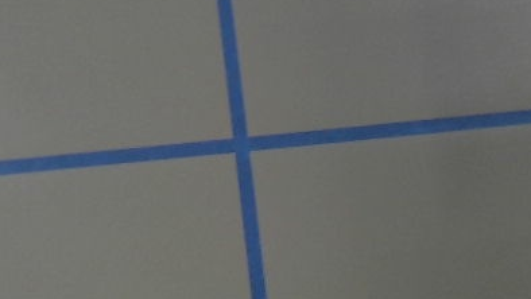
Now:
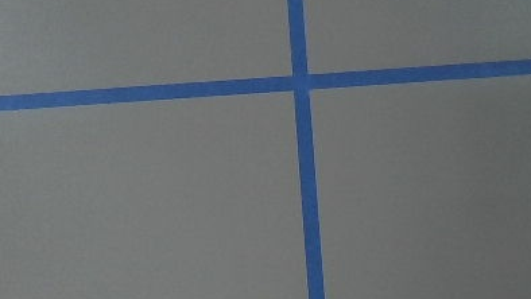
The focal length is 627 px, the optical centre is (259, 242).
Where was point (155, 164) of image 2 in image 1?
[100, 230]
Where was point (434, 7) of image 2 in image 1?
[366, 69]
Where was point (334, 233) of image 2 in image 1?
[279, 291]
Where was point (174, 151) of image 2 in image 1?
[118, 216]
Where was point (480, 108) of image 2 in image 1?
[413, 165]
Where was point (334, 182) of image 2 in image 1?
[277, 241]
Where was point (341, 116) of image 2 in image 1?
[281, 176]
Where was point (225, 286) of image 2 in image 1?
out of view
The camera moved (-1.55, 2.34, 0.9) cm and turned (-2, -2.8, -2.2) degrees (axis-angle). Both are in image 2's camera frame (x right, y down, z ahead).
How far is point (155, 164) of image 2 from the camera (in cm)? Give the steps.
Same point in image 1: (100, 230)
Lens distortion: small
With the camera's turn undone = (100, 230) rotated by (2, 2.8, 2.2) degrees = (133, 203)
Parallax in y = 203 - 164 = 39 px
Pixels from centre = 203 - 242 = -39 px
Depth = (focal length * move down - pixels from centre * move ahead) / parallax = (627 * 2.34 - (-39) * 0.9) / 39 = (1467.18 - (-35.1)) / 39 = 1502.28 / 39 = 38.5 cm
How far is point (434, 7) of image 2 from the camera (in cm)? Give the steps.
Same point in image 1: (366, 69)
Lens distortion: small
With the camera's turn undone = (366, 69) rotated by (2, 2.8, 2.2) degrees = (406, 48)
Parallax in y = 48 - 7 = 41 px
Pixels from centre = 48 - 242 = -194 px
Depth = (focal length * move down - pixels from centre * move ahead) / parallax = (627 * 2.34 - (-194) * 0.9) / 41 = (1467.18 - (-174.6)) / 41 = 1641.78 / 41 = 40.0 cm
